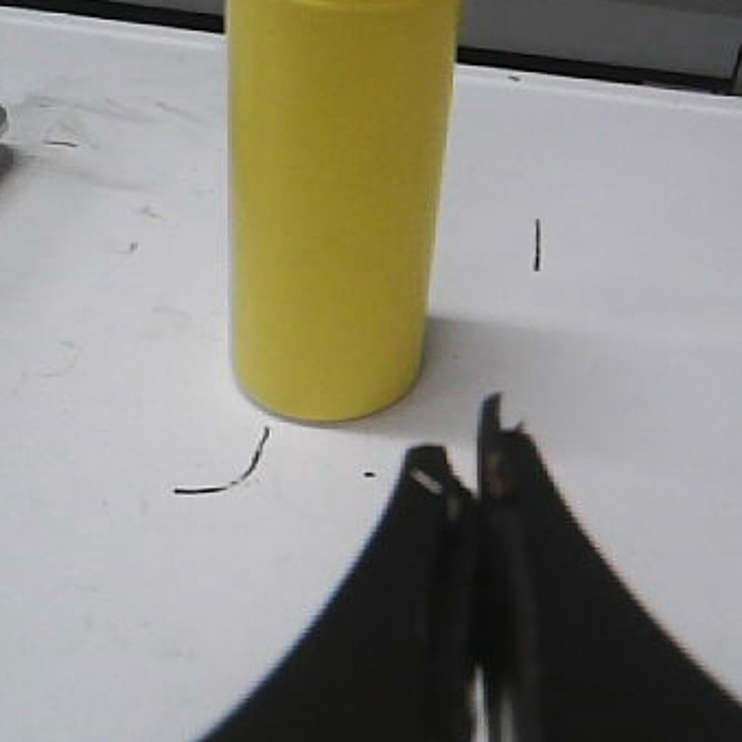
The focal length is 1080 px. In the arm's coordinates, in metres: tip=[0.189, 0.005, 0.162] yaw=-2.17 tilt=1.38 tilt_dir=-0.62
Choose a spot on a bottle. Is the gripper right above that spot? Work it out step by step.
Bottle: pixel (340, 147)
Where the gripper would land: below the picture
Offset right in the picture ~ -0.030 m
Offset up in the picture ~ 0.170 m
Picture right, in the arm's axes = (cos(yaw), sin(yaw)) = (cos(-2.17), sin(-2.17)) = (-0.564, -0.826)
Picture up, in the arm's axes = (-sin(yaw), cos(yaw)) = (0.826, -0.564)
Move = offset right * picture right + offset up * picture up = -0.030 * (-0.564, -0.826) + 0.170 * (0.826, -0.564) = (0.157, -0.071) m
Goal = tip + move = (0.189, 0.005) + (0.157, -0.071) = (0.346, -0.066) m
Length of the move = sqrt(0.157**2 + (-0.071)**2) = 0.172 m
Lined up (within 0.02 m)? 0.172 >= 0.02, so no
